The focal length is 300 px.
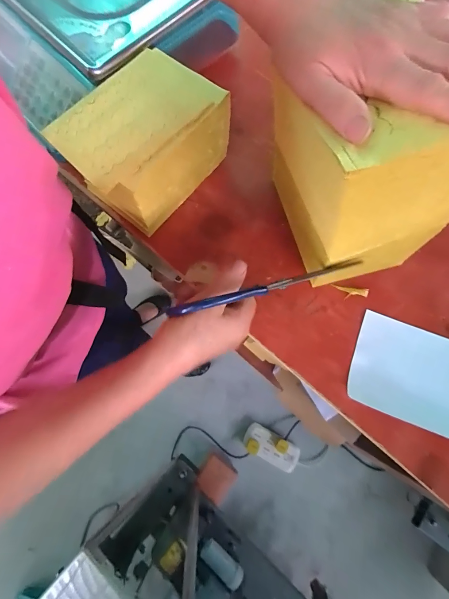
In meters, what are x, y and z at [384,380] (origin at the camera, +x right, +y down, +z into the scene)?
(0.185, 0.093, 0.352)

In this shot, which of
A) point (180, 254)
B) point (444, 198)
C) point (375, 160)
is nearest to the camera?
point (375, 160)

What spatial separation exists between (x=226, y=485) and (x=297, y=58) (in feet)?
3.435

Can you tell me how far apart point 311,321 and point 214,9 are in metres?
0.417

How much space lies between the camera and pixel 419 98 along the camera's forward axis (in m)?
0.192

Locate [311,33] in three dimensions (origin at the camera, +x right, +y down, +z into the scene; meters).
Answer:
(0.059, -0.181, 0.193)

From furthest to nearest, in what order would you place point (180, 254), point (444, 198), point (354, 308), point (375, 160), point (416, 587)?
point (416, 587)
point (180, 254)
point (354, 308)
point (444, 198)
point (375, 160)

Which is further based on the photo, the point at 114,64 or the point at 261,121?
the point at 261,121

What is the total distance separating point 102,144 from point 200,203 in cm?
13.8

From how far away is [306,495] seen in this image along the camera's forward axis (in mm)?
1133

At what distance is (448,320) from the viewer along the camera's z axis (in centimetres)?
36.9

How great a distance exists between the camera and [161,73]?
1.086ft

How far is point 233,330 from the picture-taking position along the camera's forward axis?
28.2cm

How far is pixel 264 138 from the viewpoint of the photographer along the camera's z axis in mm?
416

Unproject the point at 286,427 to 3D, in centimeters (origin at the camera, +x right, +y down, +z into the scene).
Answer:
(23.3, 48.0, 115.3)

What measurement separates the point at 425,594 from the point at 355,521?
24.4cm

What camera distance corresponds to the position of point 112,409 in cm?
25.0

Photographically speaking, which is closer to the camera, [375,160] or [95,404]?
[375,160]

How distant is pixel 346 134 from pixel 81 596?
2421 millimetres

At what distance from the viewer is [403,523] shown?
104.7 cm

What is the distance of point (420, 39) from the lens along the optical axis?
0.190 meters

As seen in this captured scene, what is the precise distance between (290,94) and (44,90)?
32.7cm

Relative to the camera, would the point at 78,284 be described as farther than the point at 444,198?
Yes
